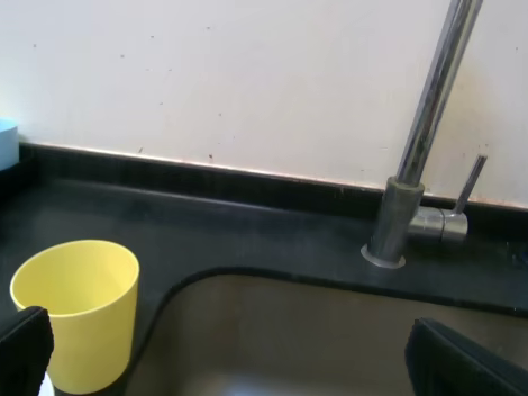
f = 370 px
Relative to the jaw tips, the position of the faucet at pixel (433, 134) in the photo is higher.
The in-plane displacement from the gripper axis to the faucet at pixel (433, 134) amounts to 183 millimetres right and 30 millimetres down.
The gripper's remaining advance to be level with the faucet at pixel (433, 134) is 266 millimetres.
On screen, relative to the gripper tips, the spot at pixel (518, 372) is lower.
